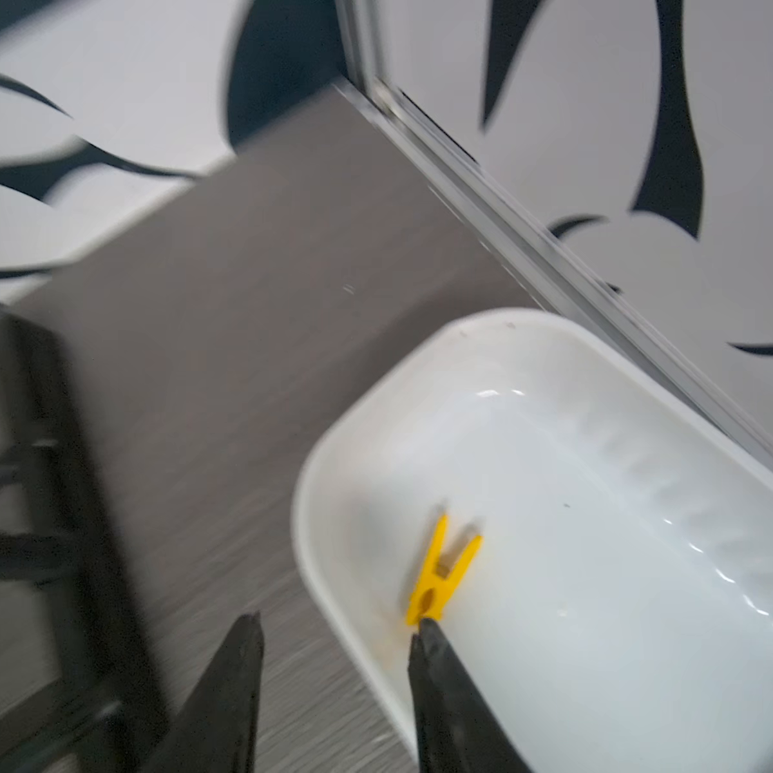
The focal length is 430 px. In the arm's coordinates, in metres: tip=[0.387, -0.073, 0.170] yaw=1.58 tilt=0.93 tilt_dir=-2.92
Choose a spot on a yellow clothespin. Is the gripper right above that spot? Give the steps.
Yellow clothespin: at (438, 583)
Where the gripper would land: (428, 622)
Gap right in the image ≈ 0.007 m
Gap up in the image ≈ 0.017 m
Image right, in the arm's axes = (cos(yaw), sin(yaw)) = (cos(1.58), sin(1.58)) = (-0.009, 1.000)
Image up, in the arm's axes = (-sin(yaw), cos(yaw)) = (-1.000, -0.009)
Move = gap right × image right + gap up × image up = 0.007 × (-0.009, 1.000) + 0.017 × (-1.000, -0.009) = (-0.017, 0.007) m
New position = tip + move = (0.387, -0.073) + (-0.017, 0.007) = (0.370, -0.066) m
Length of the move = √((-0.017)² + 0.007²) = 0.018 m
Lined up (within 0.02 m)? 0.018 < 0.02, so yes
